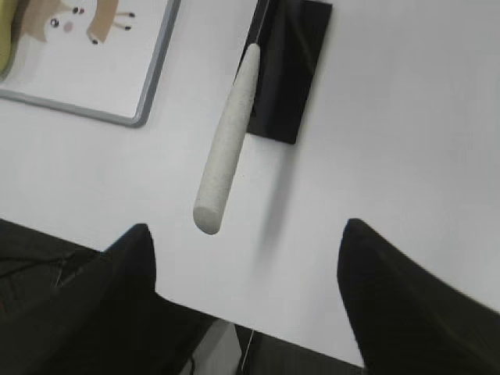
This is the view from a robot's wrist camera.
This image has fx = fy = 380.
is the knife handle at 227,141 on the gripper's right side
Return a boolean. Answer: false
I need the approach-axis distance from the fingertips to the knife handle at 227,141. In mm, please. Just the number. Answer: 131
